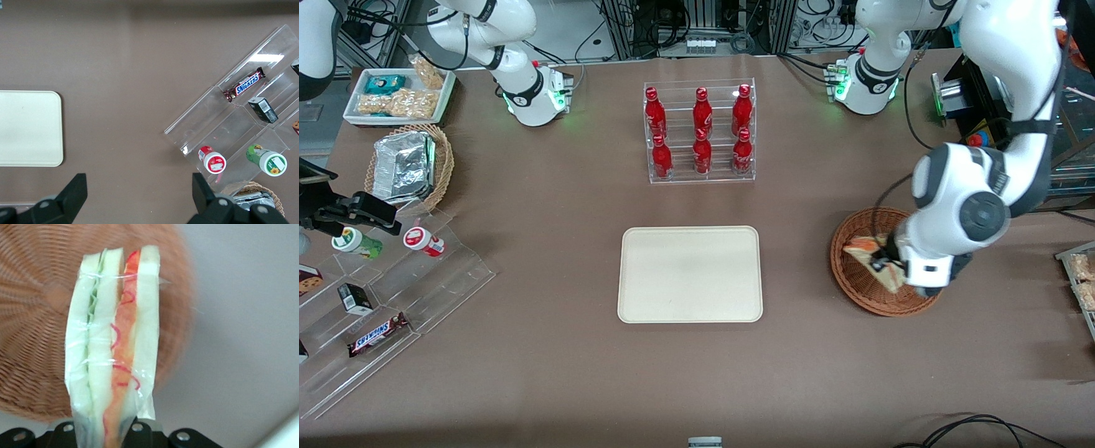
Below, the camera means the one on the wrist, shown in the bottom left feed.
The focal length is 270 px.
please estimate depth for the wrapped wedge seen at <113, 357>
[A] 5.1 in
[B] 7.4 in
[A] 5.1 in
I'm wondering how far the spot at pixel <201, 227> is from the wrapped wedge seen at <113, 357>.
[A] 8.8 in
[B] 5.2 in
[A] 8.8 in
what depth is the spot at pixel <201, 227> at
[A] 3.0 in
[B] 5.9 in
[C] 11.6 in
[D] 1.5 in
[C] 11.6 in
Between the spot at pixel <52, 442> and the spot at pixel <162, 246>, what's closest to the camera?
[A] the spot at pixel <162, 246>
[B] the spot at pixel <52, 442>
[B] the spot at pixel <52, 442>
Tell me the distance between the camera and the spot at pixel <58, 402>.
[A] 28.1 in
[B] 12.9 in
[B] 12.9 in
